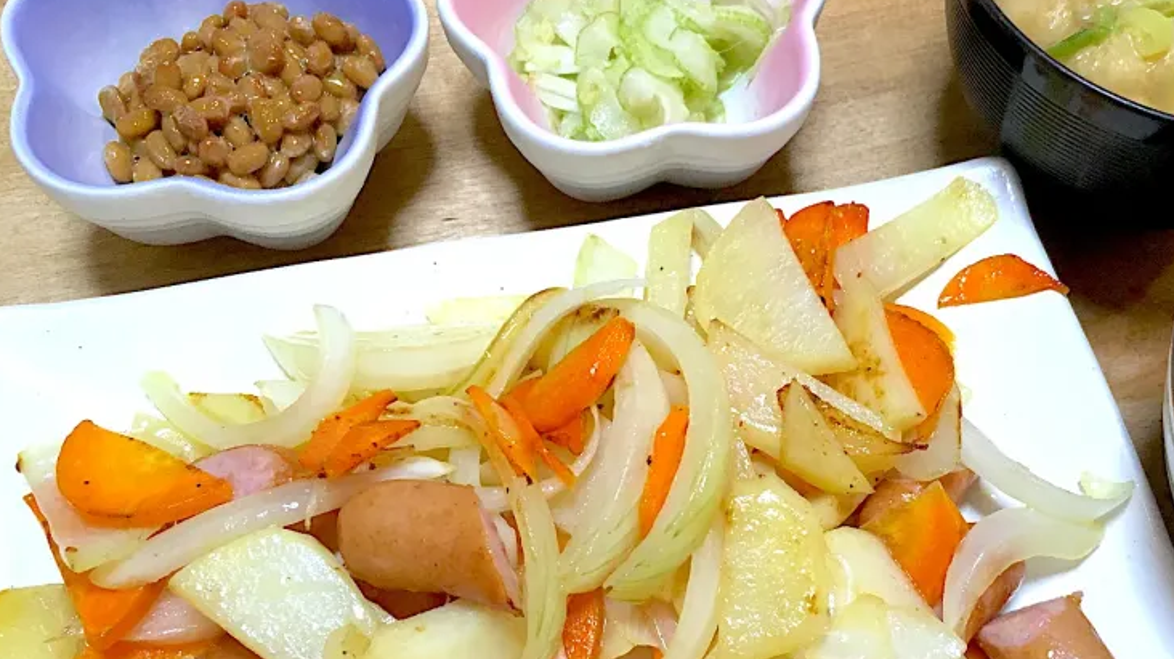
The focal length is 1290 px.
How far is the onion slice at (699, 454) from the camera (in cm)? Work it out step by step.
Endpoints: (658, 306), (638, 601)
Real span ≈ 5.7 cm
Span in the image = √((658 - 638)² + (601 - 306)²) = 296 px
Distance = focal length · real span / span in the image = 1290 · 5.7 / 296 = 24.8 cm
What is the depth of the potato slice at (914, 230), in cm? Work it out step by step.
Endpoints: (839, 282), (988, 193)
Real span ≈ 4.1 cm
Span in the image = √((988 - 839)² + (282 - 193)²) = 174 px
Distance = focal length · real span / span in the image = 1290 · 4.1 / 174 = 30.4 cm
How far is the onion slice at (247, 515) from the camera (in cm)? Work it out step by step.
Endpoints: (93, 581), (430, 459)
Real span ≈ 6.9 cm
Span in the image = √((430 - 93)² + (581 - 459)²) = 358 px
Distance = focal length · real span / span in the image = 1290 · 6.9 / 358 = 24.9 cm
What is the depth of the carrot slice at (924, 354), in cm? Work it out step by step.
Endpoints: (889, 305), (936, 413)
Real span ≈ 2.6 cm
Span in the image = √((936 - 889)² + (413 - 305)²) = 118 px
Distance = focal length · real span / span in the image = 1290 · 2.6 / 118 = 28.4 cm
